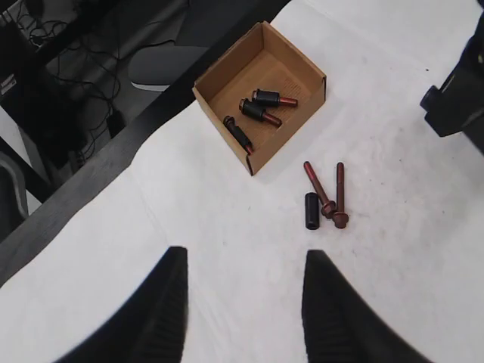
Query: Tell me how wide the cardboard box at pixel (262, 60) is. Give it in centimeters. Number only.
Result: 15
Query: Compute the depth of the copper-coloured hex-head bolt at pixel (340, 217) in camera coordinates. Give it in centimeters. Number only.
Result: 42
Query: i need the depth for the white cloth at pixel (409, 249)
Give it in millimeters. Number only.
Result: 398
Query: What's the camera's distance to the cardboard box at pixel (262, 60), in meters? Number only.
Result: 0.59
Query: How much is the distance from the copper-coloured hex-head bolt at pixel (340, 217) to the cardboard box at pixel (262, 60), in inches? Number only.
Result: 11
